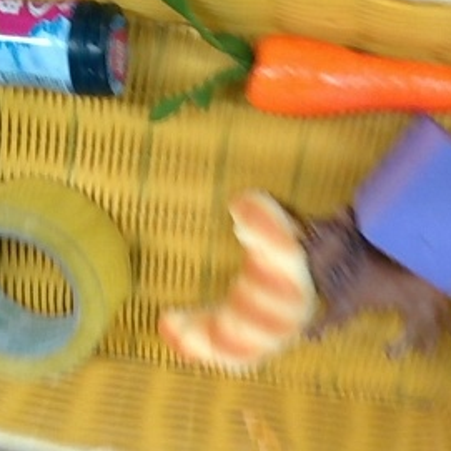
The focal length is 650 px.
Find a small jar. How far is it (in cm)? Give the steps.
Location: (65, 47)
Edges: (31, 84), (39, 0)
Size in the image = √((39 − 31)² + (84 − 0)²) = 84 px
True size ≈ 4.0 cm
Distance from the camera = focal length × true size / size in the image = 650 × 4.0 / 84 = 31.0 cm
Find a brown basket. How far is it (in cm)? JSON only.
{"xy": [343, 426], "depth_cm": 41.5}
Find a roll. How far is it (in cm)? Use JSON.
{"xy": [4, 338], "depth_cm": 38.4}
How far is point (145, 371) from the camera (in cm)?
43.0
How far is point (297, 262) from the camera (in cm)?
36.6
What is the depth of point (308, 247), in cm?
36.6
